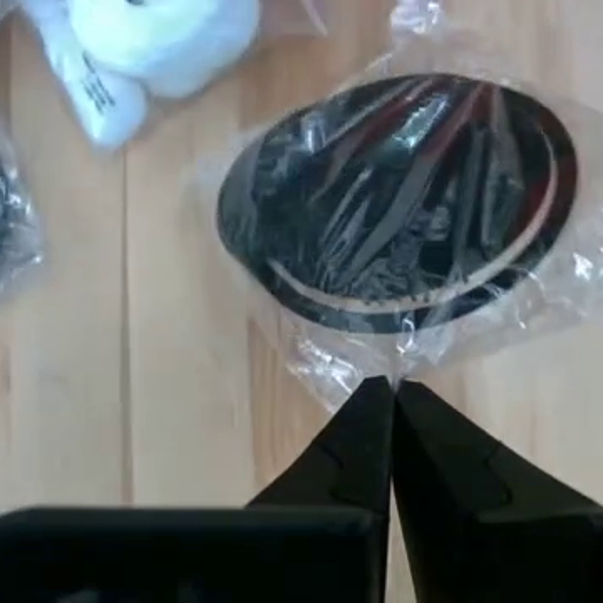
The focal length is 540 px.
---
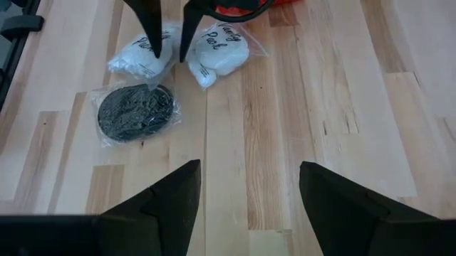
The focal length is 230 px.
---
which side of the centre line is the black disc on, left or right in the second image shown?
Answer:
Left
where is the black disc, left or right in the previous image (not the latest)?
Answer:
Right
